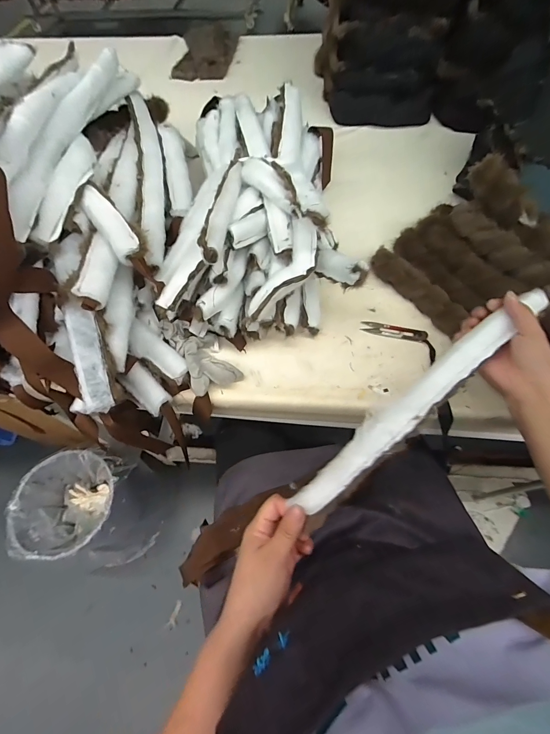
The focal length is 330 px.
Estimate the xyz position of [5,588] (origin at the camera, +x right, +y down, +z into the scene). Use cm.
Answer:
(-100.0, 81.8, 127.4)

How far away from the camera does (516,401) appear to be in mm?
383

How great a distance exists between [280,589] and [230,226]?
1.376 ft

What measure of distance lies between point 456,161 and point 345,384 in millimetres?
582

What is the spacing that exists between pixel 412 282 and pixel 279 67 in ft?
3.007

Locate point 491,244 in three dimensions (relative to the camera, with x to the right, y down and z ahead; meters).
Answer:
(0.334, -0.190, 0.502)

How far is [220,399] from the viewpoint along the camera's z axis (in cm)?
49.0

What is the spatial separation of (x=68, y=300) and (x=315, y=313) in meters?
0.330

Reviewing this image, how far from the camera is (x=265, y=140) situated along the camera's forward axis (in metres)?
0.549

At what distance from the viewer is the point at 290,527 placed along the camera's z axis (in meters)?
0.335

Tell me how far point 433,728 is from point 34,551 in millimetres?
967

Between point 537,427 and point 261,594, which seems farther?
point 537,427

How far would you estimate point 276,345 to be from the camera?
0.531 m

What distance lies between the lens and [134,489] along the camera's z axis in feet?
3.353

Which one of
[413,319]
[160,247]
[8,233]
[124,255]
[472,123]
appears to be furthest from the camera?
[472,123]

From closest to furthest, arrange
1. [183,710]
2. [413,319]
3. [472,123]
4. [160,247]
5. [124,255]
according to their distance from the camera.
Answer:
1. [183,710]
2. [124,255]
3. [160,247]
4. [413,319]
5. [472,123]

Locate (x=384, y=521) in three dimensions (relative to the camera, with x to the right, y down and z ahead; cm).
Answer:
(16.4, 22.9, 49.6)

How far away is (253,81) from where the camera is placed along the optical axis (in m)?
0.999

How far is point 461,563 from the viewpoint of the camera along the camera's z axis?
289 millimetres

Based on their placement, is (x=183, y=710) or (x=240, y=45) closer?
(x=183, y=710)

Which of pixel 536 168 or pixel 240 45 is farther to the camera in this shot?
pixel 240 45

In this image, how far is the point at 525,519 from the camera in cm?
100.0

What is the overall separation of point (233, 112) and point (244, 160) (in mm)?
149
